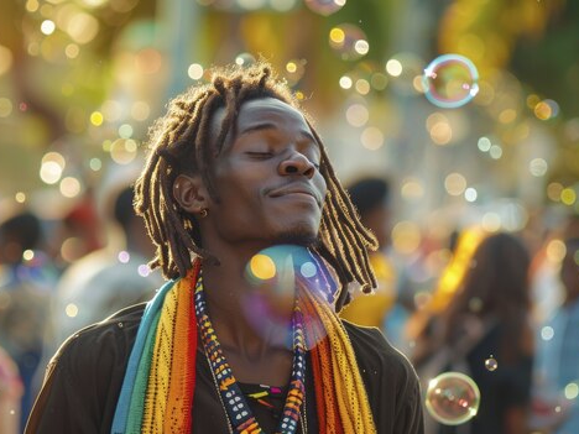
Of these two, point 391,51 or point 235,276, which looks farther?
point 391,51

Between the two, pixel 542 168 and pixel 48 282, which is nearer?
pixel 48 282

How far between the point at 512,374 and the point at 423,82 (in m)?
1.23

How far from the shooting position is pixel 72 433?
11.0 ft

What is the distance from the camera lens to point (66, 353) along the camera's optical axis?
3.40 m

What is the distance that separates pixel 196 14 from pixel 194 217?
11.9m

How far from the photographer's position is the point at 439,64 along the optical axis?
6.16 m

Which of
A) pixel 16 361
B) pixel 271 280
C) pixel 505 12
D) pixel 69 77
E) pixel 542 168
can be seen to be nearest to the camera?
pixel 271 280

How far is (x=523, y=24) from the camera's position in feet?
72.7

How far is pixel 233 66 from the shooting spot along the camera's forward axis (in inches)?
167

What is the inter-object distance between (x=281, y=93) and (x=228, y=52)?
64.8 ft

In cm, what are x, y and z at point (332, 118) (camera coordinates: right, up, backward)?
(71, 166, -2704)

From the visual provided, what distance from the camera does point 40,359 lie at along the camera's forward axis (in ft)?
24.7

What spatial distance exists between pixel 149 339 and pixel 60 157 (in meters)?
12.4

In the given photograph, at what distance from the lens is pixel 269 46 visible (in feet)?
73.6

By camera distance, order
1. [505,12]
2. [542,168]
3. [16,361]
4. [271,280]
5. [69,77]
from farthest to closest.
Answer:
[69,77]
[505,12]
[542,168]
[16,361]
[271,280]

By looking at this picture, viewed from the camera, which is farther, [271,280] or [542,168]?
[542,168]

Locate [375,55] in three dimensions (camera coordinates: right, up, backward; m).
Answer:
(1.20, 2.25, -22.47)

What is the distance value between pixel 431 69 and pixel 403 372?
261cm

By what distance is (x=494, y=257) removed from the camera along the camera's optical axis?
21.7 feet

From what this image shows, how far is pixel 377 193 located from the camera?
7.15 m

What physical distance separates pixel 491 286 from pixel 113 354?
131 inches

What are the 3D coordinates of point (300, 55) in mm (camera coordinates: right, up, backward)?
(147, 2259, -22503)
